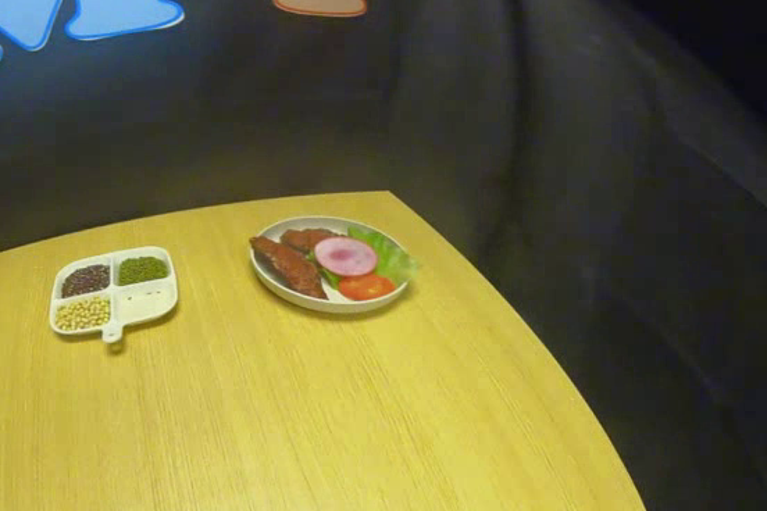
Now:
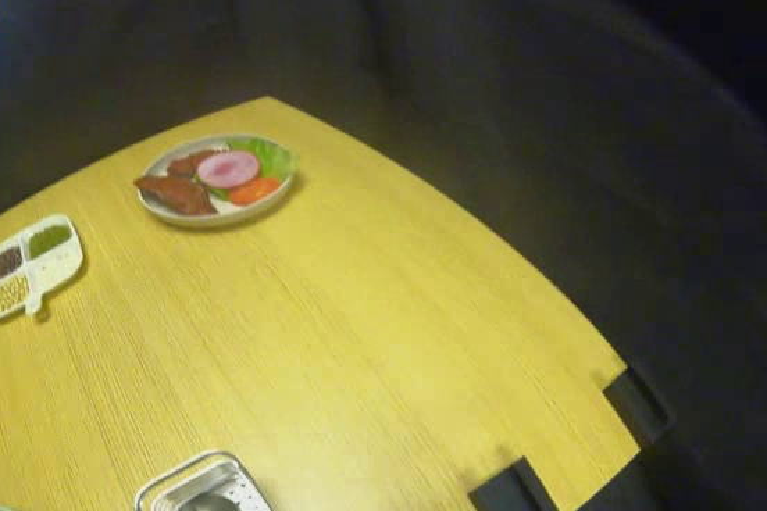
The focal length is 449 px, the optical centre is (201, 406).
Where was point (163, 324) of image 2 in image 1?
[248, 395]
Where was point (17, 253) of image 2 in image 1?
[105, 273]
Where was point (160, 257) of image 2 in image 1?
[256, 325]
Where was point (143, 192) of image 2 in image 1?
[256, 253]
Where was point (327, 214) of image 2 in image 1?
[429, 331]
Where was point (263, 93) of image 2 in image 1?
[387, 188]
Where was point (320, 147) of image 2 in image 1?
[435, 261]
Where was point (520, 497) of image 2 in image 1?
out of view
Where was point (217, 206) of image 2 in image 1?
[327, 291]
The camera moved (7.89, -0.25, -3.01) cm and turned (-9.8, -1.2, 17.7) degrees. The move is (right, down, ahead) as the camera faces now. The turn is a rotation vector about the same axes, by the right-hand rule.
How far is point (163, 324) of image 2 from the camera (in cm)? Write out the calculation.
Same point in image 1: (248, 395)
Lens distortion: too large to triangulate
Depth ≈ 46.8 cm
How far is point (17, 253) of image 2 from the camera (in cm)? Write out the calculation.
Same point in image 1: (105, 273)
Lens distortion: too large to triangulate
Depth ≈ 58.5 cm
